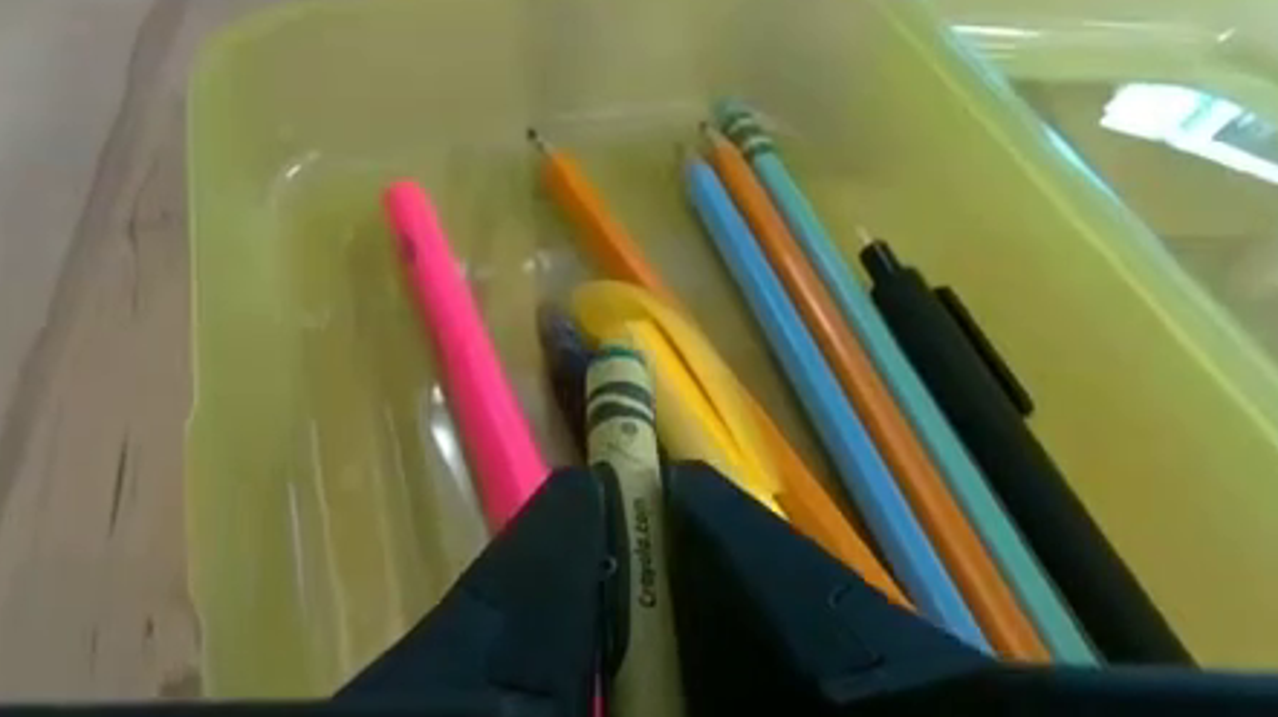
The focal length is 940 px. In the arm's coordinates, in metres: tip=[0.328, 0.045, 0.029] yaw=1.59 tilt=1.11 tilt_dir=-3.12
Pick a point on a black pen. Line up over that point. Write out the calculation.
Black pen: pixel (1007, 472)
Spot straight below the gripper: (607, 643)
Gap right in the picture: about 0.066 m
Gap up in the picture: about 0.026 m
Picture right, in the arm's axes = (cos(yaw), sin(yaw)) = (cos(1.59), sin(1.59)) = (-0.019, 1.000)
Picture up, in the arm's axes = (-sin(yaw), cos(yaw)) = (-1.000, -0.019)
Move = gap right * picture right + gap up * picture up = 0.066 * (-0.019, 1.000) + 0.026 * (-1.000, -0.019) = (-0.027, 0.066) m
Goal = tip + move = (0.328, 0.045) + (-0.027, 0.066) = (0.301, 0.111) m
Length of the move = sqrt((-0.027)^2 + 0.066^2) = 0.071 m
Lined up already (within 0.02 m)? 0.071 >= 0.02, so no
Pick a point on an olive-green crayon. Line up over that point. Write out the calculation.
Olive-green crayon: pixel (625, 501)
Spot straight below the gripper: (607, 643)
Gap right in the picture: about 0.000 m
Gap up in the picture: about -0.005 m, after correcting for the viewing angle (in raw pixels, the point is above the landing spot)
Picture right, in the arm's axes = (cos(yaw), sin(yaw)) = (cos(1.59), sin(1.59)) = (-0.019, 1.000)
Picture up, in the arm's axes = (-sin(yaw), cos(yaw)) = (-1.000, -0.019)
Move = gap right * picture right + gap up * picture up = 0.000 * (-0.019, 1.000) + (-0.005) * (-1.000, -0.019) = (0.005, 0.000) m
Goal = tip + move = (0.328, 0.045) + (0.005, 0.000) = (0.333, 0.045) m
Length of the move = sqrt(0.005^2 + 0.000^2) = 0.005 m
Lined up already (within 0.02 m)? 0.005 < 0.02, so yes
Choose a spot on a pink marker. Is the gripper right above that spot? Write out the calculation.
Pink marker: pixel (461, 380)
Spot straight below the gripper: (607, 643)
Gap right in the picture: about -0.023 m
Gap up in the picture: about 0.040 m
Picture right, in the arm's axes = (cos(yaw), sin(yaw)) = (cos(1.59), sin(1.59)) = (-0.019, 1.000)
Picture up, in the arm's axes = (-sin(yaw), cos(yaw)) = (-1.000, -0.019)
Move = gap right * picture right + gap up * picture up = -0.023 * (-0.019, 1.000) + 0.040 * (-1.000, -0.019) = (-0.040, -0.024) m
Goal = tip + move = (0.328, 0.045) + (-0.040, -0.024) = (0.288, 0.021) m
Length of the move = sqrt((-0.040)^2 + (-0.024)^2) = 0.047 m
Lined up (within 0.02 m)? 0.047 >= 0.02, so no
